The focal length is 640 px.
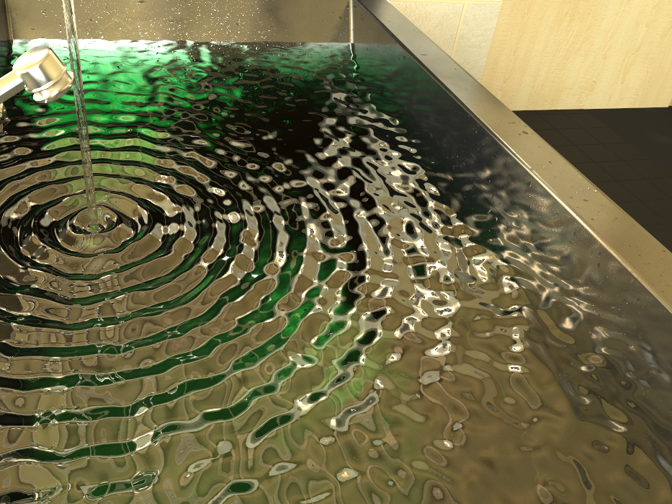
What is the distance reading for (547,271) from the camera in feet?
3.49

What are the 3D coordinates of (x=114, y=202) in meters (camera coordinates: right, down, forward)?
(-0.37, -0.08, 1.05)

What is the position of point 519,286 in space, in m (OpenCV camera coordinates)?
(0.29, 0.05, 1.01)

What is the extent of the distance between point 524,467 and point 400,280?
341mm

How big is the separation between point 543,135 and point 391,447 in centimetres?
254

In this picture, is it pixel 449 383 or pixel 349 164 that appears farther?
pixel 349 164

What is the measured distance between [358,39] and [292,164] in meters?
0.69

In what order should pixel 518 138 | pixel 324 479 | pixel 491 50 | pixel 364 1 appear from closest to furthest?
1. pixel 324 479
2. pixel 518 138
3. pixel 364 1
4. pixel 491 50

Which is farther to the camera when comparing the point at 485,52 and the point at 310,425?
the point at 485,52

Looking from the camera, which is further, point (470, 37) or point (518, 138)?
point (470, 37)

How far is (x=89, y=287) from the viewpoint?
89 centimetres

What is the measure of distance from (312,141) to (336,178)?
138mm

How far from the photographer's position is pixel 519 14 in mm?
2847

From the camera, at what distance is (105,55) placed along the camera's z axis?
1514mm

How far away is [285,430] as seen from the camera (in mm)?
737

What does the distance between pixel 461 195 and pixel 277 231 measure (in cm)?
38

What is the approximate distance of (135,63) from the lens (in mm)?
1501

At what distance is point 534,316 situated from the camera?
0.96m

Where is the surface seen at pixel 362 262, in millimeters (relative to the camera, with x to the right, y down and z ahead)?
(42, 16, 1006)

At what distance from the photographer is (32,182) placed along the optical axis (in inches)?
41.9

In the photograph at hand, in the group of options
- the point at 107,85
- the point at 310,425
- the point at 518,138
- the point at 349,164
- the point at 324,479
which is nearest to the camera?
the point at 324,479

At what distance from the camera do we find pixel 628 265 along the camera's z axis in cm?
90

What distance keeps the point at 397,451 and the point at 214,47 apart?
1.24m
